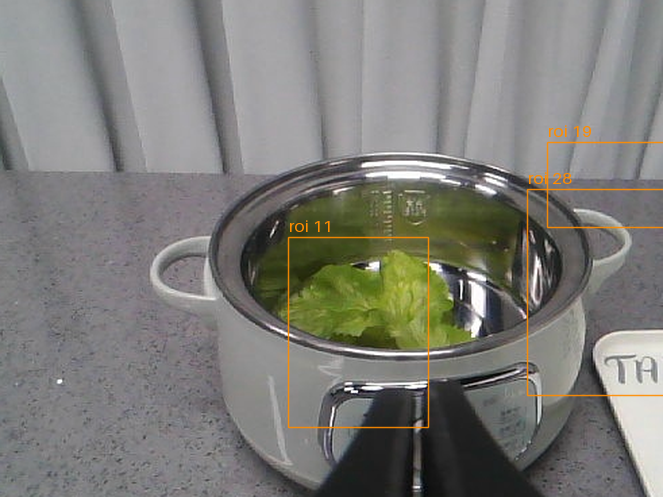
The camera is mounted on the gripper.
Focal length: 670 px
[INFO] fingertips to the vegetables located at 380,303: 357 millimetres
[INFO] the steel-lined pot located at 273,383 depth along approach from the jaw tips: 210 millimetres
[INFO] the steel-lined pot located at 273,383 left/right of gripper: left
